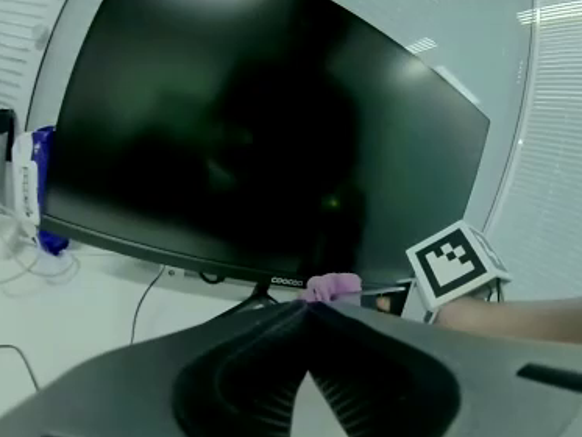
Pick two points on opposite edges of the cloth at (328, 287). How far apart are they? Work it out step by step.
True size: about 7.1 cm
Edge pixels: (306, 287), (361, 287)
Size in the image = 361 - 306 = 55 px
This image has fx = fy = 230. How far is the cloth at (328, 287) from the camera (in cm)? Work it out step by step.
Distance = focal length * true size / size in the image = 230 * 7.1 / 55 = 29.7 cm
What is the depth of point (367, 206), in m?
0.322
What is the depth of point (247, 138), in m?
0.249
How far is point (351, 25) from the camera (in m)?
0.262
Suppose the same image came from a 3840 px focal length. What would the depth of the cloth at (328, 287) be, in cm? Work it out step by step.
Distance = focal length * true size / size in the image = 3840 * 7.1 / 55 = 495.7 cm
